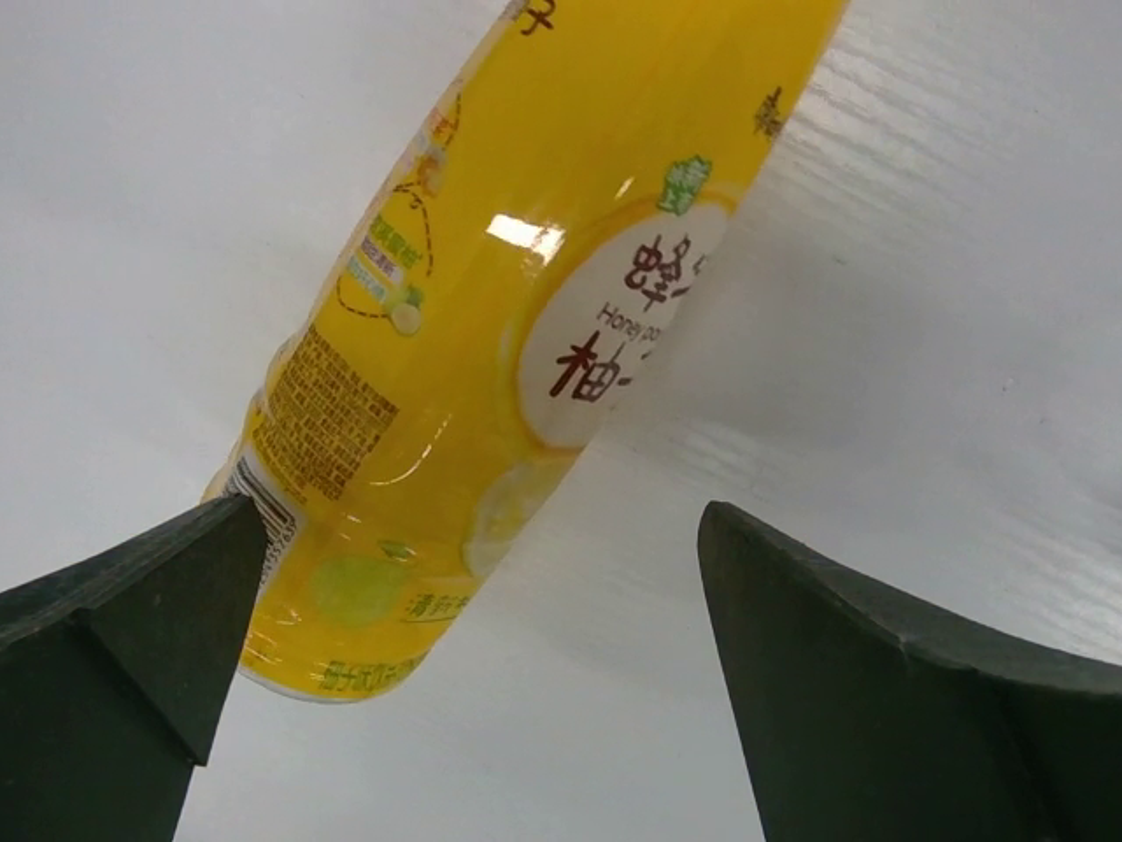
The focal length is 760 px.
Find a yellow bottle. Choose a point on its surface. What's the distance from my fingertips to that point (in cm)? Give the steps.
Where the fingertips would meet: at (476, 514), depth: about 14.9 cm
Yellow bottle: at (539, 232), depth: about 12.5 cm
Ahead = object depth - fingertip depth = 12.5 - 14.9 = -2.4 cm
Right of the fingertips: about 1.1 cm
Down from the fingertips: about -4.9 cm
Distance = sqrt(ahead^2 + right^2 + down^2) = sqrt((-2.4)^2 + 1.1^2 + (-4.9)^2) = 5.6 cm
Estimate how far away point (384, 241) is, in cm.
13.6
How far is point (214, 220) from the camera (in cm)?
20.4
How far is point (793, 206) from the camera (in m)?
0.168
